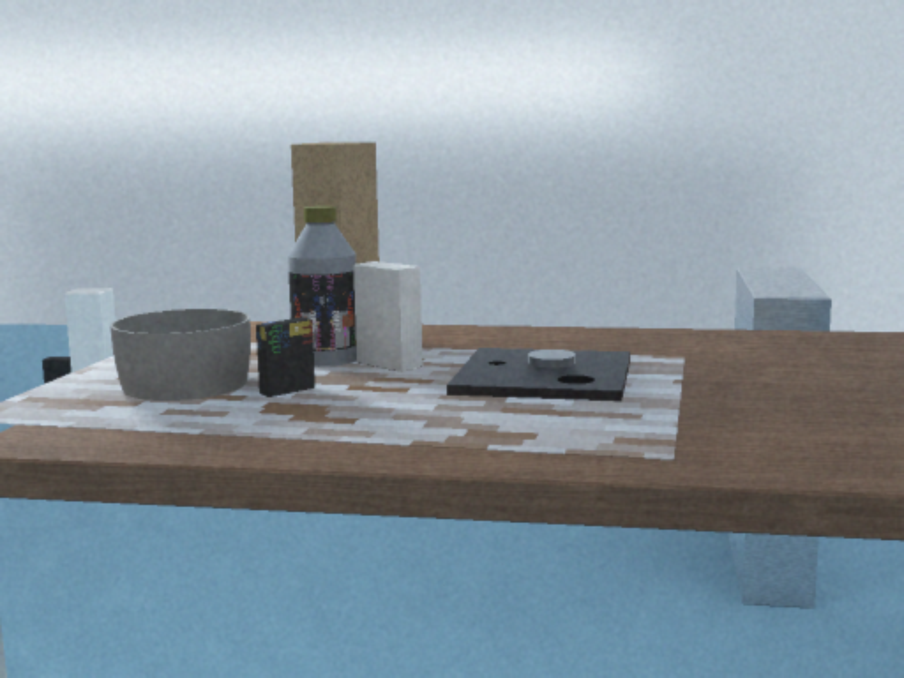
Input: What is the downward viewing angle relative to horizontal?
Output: 12 deg
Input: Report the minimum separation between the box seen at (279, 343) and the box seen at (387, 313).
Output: 0.086m
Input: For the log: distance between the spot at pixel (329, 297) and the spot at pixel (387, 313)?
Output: 0.058m
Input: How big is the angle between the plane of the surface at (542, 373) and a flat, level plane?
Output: 2 deg
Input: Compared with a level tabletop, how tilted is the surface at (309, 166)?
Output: 90 deg
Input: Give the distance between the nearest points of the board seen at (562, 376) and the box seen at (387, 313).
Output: 0.043m
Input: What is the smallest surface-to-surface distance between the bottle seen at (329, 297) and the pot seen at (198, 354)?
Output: 0.056m
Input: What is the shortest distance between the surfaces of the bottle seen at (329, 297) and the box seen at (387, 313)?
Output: 0.005m
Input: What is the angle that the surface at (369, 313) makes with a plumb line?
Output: 0 deg
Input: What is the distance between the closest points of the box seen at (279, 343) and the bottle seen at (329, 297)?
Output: 0.070m
